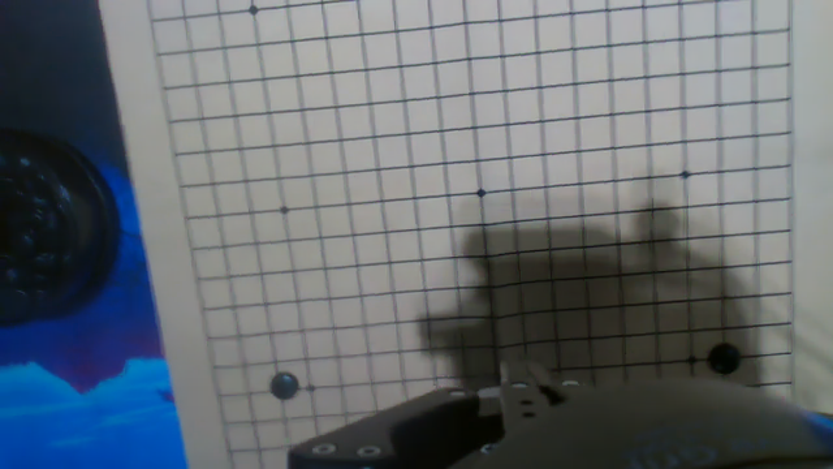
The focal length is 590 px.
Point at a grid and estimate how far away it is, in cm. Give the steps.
Location: (484, 175)
Opposite edges: (190, 234), (789, 231)
Span in the image = sqrt((789 - 190)^2 + (234 - 231)^2) = 599 px
Physical span: about 42.5 cm
Distance from the camera = focal length * physical span / span in the image = 590 * 42.5 / 599 = 41.9 cm
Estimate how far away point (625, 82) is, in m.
0.40
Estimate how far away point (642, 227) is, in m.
0.41
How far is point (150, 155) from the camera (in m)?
0.42
